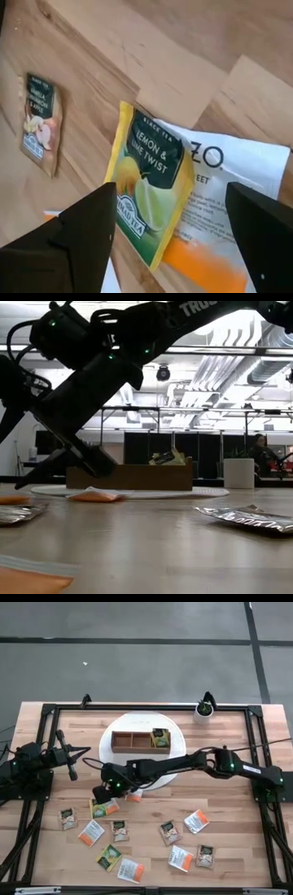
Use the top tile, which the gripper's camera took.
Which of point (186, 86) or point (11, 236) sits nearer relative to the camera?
point (186, 86)

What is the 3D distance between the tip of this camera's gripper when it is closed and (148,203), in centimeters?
4.2

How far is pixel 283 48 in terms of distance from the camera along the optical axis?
100mm

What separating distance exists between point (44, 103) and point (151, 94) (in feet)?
0.34

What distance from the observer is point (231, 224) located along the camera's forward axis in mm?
100

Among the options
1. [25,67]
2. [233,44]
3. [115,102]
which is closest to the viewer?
[233,44]

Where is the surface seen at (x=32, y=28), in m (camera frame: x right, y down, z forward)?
(-0.092, -0.095, 0.215)

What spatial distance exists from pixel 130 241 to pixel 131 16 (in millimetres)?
130

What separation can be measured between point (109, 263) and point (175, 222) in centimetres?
7.8

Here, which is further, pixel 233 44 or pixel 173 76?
pixel 173 76

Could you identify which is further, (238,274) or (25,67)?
(25,67)

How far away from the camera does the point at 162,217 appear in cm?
14.2

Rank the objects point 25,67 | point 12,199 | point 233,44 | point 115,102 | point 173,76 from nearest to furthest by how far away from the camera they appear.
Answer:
point 233,44 → point 173,76 → point 115,102 → point 25,67 → point 12,199

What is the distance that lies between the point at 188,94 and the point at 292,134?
50 mm

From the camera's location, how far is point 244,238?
0.294 ft

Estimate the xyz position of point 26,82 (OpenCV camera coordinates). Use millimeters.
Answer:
(-101, -54, 225)

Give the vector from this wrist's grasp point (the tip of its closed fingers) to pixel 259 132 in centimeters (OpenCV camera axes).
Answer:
(3.4, -2.5, 0.1)

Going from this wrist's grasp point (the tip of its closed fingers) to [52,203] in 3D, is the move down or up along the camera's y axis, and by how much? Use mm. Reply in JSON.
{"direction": "down", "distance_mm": 30}

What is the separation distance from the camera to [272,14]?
101 mm

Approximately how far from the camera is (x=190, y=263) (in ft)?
0.45

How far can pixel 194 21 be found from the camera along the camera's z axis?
122 mm

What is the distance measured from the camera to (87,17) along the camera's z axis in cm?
17.0

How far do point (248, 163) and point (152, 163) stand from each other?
50mm

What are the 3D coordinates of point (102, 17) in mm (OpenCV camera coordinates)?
(-27, -78, 161)

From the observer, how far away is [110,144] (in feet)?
0.56

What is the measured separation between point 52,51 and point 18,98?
65 millimetres

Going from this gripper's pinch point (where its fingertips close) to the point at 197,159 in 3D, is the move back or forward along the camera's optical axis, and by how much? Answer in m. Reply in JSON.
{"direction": "forward", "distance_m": 0.020}
